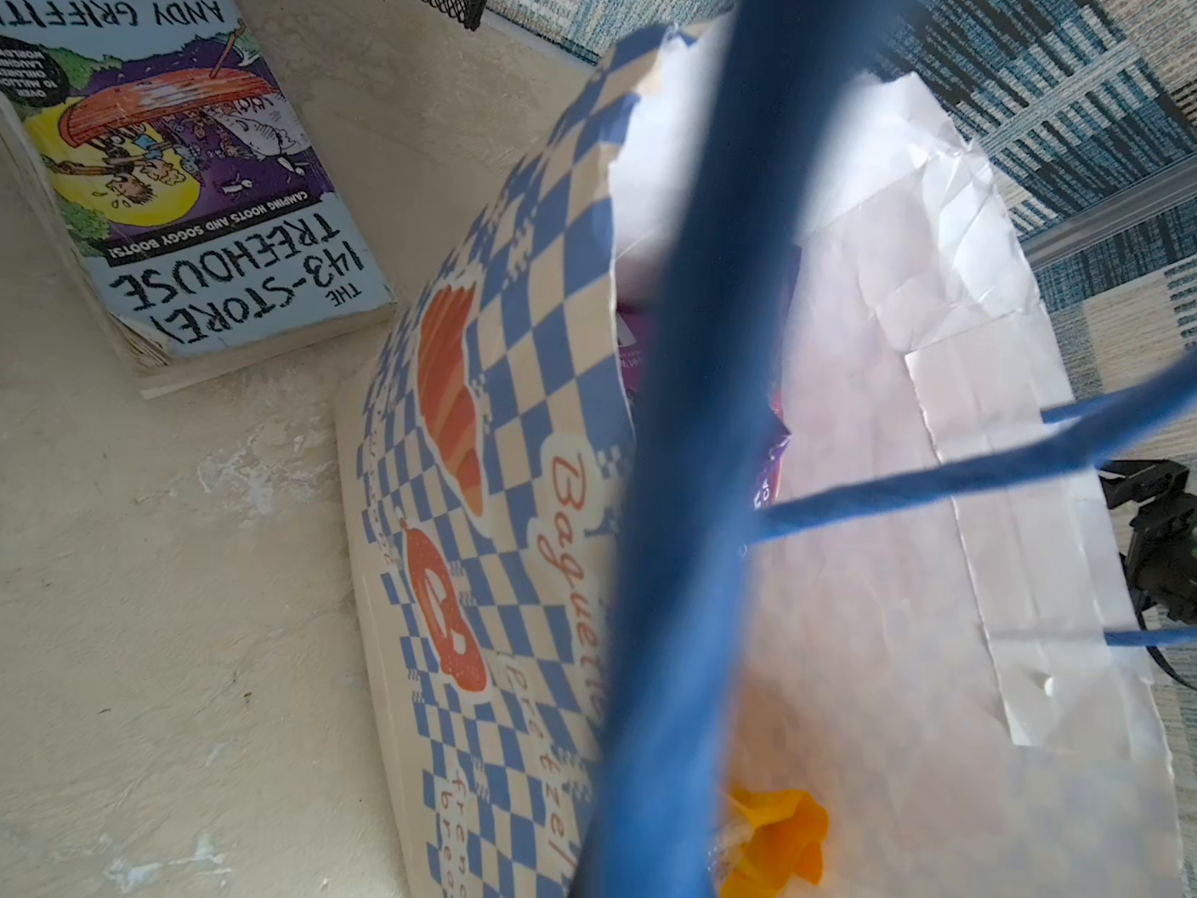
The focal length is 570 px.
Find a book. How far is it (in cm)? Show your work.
Pixel: (182, 193)
Endpoints: (34, 205), (269, 69)
Size in pixels = sqrt((269 - 34)^2 + (205 - 69)^2) = 272 px
Real size: about 13.9 cm
Depth = focal length * real size / size in pixels = 570 * 13.9 / 272 = 29.1 cm
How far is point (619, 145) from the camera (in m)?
0.103
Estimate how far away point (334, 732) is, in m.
0.292
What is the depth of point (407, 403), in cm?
19.1
